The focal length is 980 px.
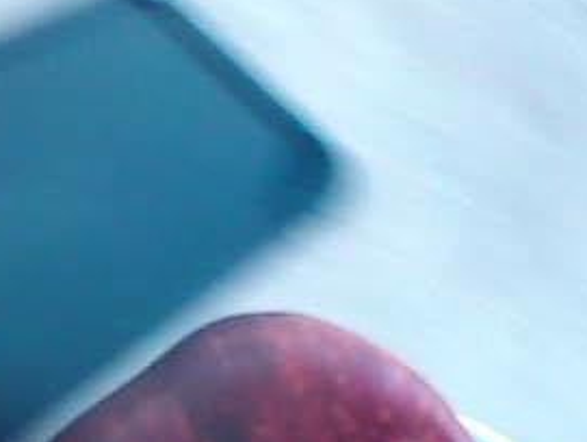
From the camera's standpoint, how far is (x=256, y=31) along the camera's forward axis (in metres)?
0.513

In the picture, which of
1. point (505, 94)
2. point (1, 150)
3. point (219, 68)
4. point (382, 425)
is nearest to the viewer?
point (382, 425)

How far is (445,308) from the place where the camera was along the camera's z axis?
1.446ft

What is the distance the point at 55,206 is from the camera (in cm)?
40.5

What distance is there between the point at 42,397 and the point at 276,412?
0.878ft

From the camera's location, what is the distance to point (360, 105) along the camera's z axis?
50.3 centimetres

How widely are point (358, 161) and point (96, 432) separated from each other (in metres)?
0.377

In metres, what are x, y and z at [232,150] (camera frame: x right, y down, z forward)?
(-0.028, -0.032, 0.454)

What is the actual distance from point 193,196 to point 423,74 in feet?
0.544

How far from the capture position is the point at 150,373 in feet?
0.387

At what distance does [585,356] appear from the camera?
451mm

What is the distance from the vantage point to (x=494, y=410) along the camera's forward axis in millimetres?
416

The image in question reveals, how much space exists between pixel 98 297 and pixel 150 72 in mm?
130

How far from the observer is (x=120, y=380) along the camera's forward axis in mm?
366

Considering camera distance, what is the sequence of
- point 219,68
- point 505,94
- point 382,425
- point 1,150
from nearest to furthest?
point 382,425, point 1,150, point 219,68, point 505,94

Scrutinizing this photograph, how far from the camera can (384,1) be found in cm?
56.1

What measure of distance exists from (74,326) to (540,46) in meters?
0.337

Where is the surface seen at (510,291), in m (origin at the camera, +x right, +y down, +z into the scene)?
(0.101, 0.033, 0.460)

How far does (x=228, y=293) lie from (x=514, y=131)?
0.672 ft

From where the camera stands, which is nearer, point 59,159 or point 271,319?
point 271,319

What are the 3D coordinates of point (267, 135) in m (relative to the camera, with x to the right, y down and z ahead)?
(-0.012, -0.040, 0.467)

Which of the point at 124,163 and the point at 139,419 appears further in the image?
the point at 124,163

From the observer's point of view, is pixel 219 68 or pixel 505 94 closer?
pixel 219 68
